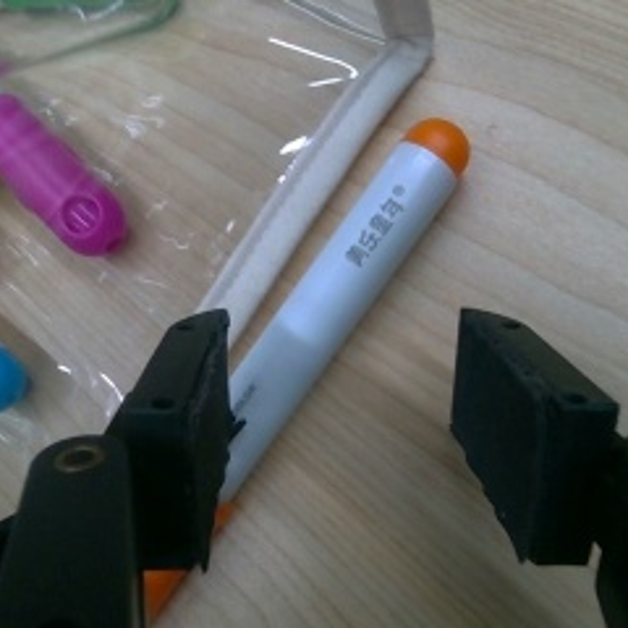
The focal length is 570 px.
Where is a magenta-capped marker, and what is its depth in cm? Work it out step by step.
Position in the image: (48, 176)
Opposite edges: (20, 200), (70, 150)
Size in the image = √((70 - 20)² + (200 - 150)²) = 71 px
Actual size ≈ 1.6 cm
Depth = focal length × actual size / size in the image = 570 × 1.6 / 71 = 12.8 cm
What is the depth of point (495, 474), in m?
0.080
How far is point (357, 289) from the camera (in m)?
0.114
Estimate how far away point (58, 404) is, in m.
0.133
